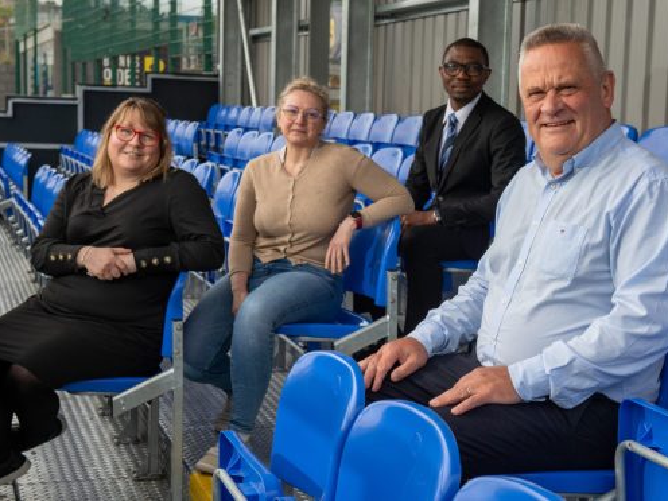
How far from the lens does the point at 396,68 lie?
34.8 feet

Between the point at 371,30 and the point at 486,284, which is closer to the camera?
the point at 486,284

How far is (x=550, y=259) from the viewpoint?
2260 mm

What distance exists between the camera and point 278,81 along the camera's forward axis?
13355 millimetres

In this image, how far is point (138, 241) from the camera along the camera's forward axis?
11.2ft

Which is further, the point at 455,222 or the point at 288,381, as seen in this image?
the point at 455,222

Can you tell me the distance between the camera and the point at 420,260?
4232mm

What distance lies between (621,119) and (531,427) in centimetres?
496

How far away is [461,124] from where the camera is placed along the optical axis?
173 inches

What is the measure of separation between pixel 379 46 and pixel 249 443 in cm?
803

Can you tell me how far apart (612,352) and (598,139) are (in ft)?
1.56

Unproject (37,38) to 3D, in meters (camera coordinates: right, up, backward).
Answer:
(-4.96, 3.54, -18.79)

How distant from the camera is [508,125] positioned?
424 cm

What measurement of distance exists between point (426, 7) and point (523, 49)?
7.57 m

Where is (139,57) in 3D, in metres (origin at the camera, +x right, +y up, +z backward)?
(-2.80, 2.78, -16.13)

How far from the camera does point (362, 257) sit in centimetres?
392

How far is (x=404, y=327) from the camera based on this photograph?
4.33m

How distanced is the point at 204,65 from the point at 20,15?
500 centimetres

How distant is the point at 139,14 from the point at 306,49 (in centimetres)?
403

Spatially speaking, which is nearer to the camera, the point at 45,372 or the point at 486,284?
the point at 486,284

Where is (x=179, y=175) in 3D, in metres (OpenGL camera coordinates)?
(-0.48, 0.23, -3.48)

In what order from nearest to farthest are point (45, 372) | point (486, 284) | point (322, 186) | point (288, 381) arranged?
1. point (288, 381)
2. point (486, 284)
3. point (45, 372)
4. point (322, 186)

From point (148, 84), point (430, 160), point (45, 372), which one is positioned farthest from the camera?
point (148, 84)
